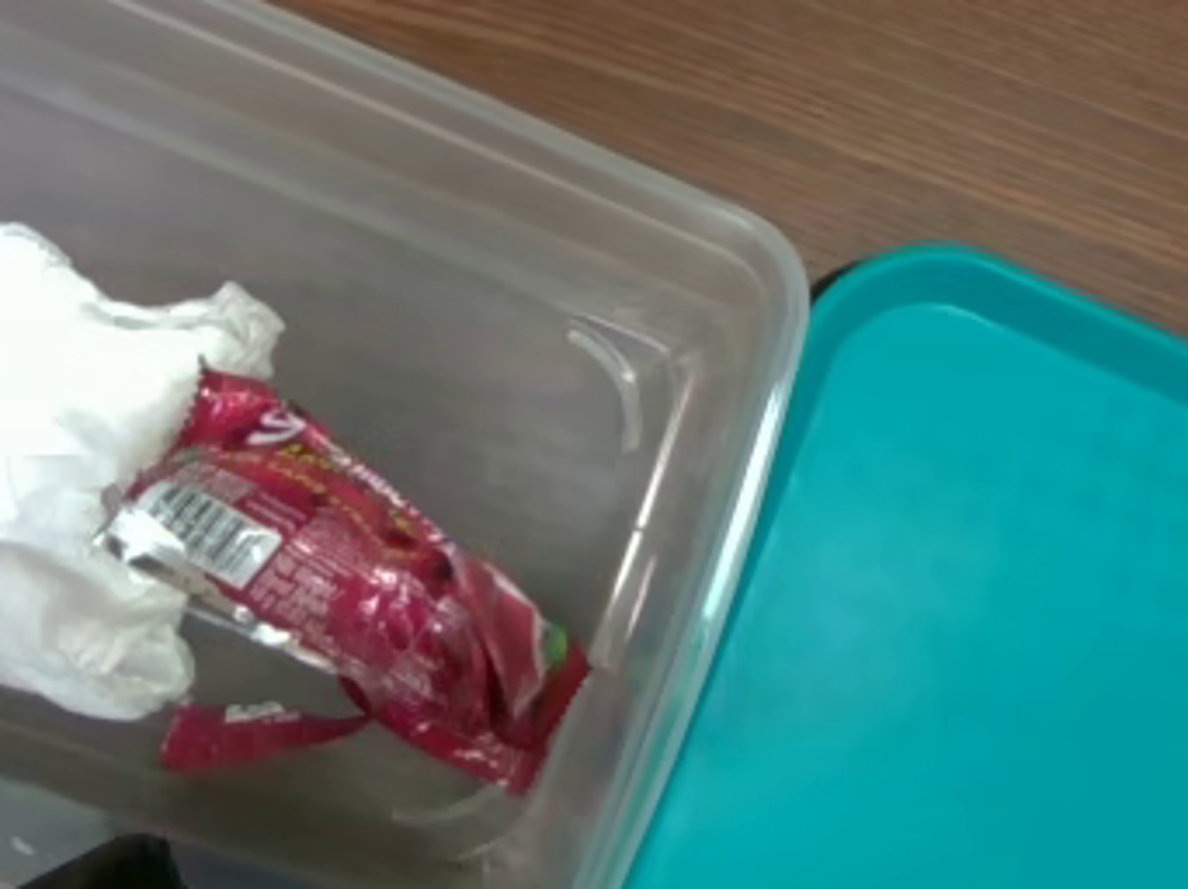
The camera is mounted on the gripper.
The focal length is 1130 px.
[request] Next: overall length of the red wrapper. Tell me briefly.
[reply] 12.1 centimeters end to end.
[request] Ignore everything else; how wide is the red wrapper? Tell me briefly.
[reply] 4.1 centimeters, roughly.
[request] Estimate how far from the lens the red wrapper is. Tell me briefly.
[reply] 25.0 centimeters, roughly.
